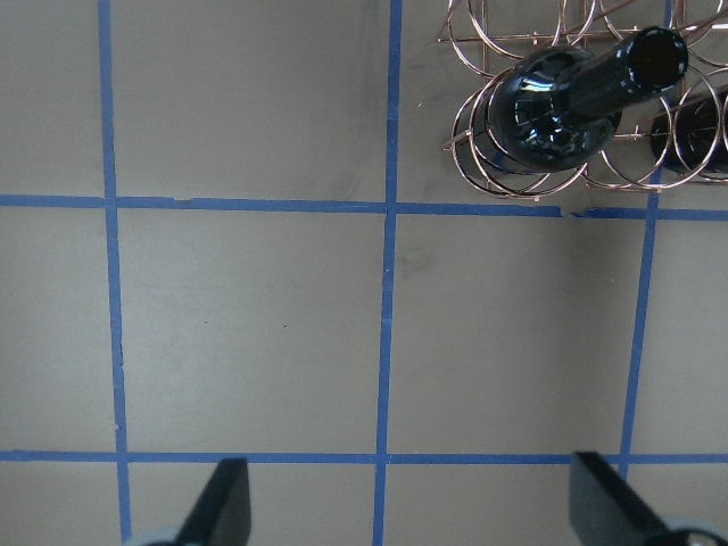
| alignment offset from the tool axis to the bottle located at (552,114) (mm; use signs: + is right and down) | 88, -133 |
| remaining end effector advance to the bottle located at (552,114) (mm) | 136 |
